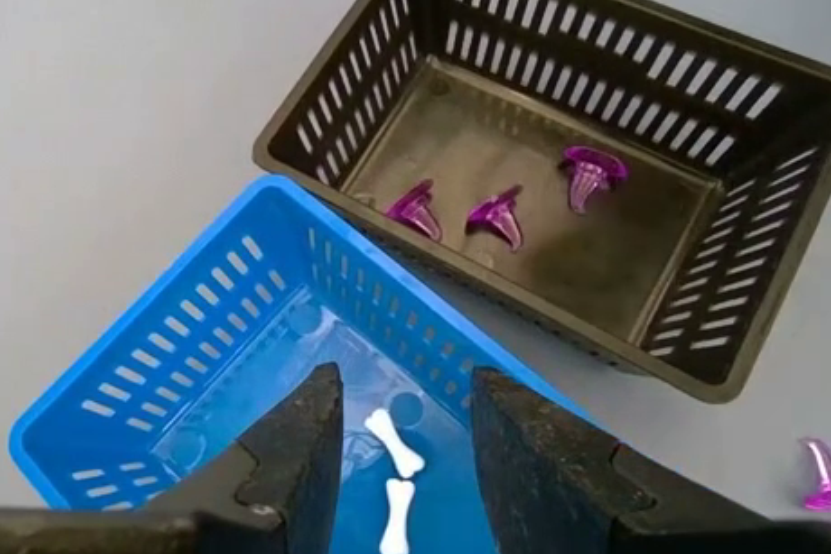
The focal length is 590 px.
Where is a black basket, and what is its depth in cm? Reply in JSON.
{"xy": [492, 64], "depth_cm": 23.8}
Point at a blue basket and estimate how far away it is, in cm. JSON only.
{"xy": [282, 298], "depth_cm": 22.3}
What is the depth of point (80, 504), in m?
0.164
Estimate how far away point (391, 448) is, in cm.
20.6
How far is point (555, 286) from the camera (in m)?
0.218
